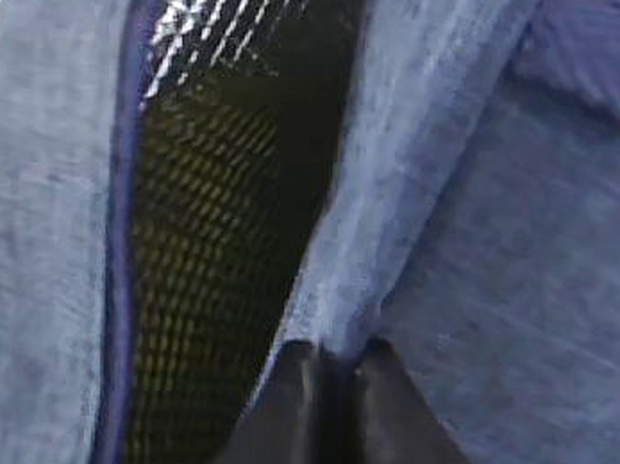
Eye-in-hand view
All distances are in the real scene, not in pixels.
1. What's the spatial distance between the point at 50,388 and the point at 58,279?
16 millimetres
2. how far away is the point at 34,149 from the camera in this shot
125 millimetres
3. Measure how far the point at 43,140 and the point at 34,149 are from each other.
2 millimetres
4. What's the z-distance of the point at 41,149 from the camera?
124 millimetres
